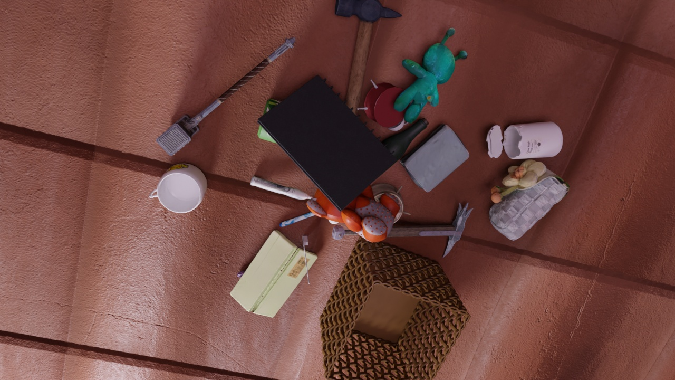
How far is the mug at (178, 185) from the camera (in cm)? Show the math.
Edges: (196, 167), (167, 209)
Actual size ≈ 10.8 cm
Apparent size = sqrt((196 - 167)^2 + (209 - 167)^2) = 51 px
Focal length ≈ 480 px
Distance from the camera = focal length * actual size / apparent size = 480 * 10.8 / 51 = 101.6 cm
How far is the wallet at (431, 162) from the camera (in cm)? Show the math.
Edges: (412, 180), (459, 138)
Actual size ≈ 13.6 cm
Apparent size = sqrt((459 - 412)^2 + (180 - 138)^2) = 63 px
Distance from the camera = focal length * actual size / apparent size = 480 * 13.6 / 63 = 103.6 cm
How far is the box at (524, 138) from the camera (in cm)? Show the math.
Edges: (487, 144), (563, 138)
Actual size ≈ 16.1 cm
Apparent size = sqrt((563 - 487)^2 + (144 - 138)^2) = 76 px
Distance from the camera = focal length * actual size / apparent size = 480 * 16.1 / 76 = 101.7 cm
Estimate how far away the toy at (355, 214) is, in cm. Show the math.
Edges: (316, 191), (392, 227)
Actual size ≈ 17.0 cm
Apparent size = sqrt((392 - 316)^2 + (227 - 191)^2) = 84 px
Distance from the camera = focal length * actual size / apparent size = 480 * 17.0 / 84 = 97.1 cm
